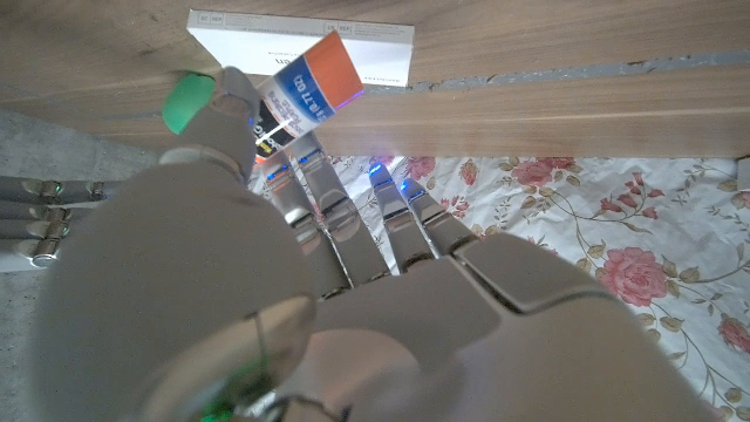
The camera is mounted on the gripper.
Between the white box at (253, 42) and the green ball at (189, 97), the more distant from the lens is the green ball.
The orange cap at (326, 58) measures 0.6 in across.
